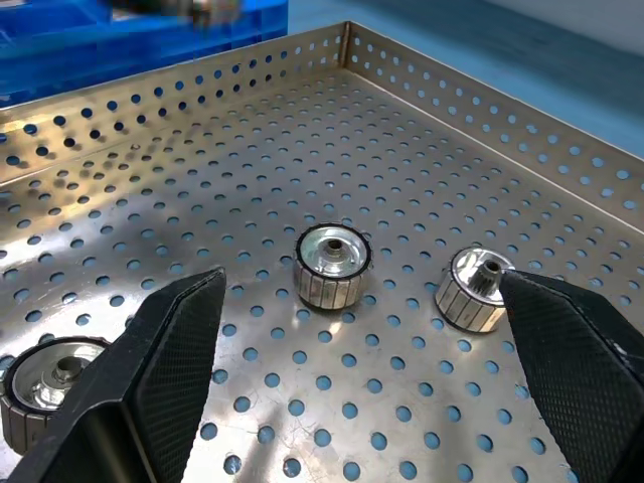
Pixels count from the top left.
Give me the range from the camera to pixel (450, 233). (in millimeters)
about 238 mm
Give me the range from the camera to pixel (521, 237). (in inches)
about 9.5 in
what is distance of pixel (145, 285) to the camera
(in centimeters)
about 19.5 cm
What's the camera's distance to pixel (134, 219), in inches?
about 8.8 in
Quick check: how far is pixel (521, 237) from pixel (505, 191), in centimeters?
about 4.7 cm
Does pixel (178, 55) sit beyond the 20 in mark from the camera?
no
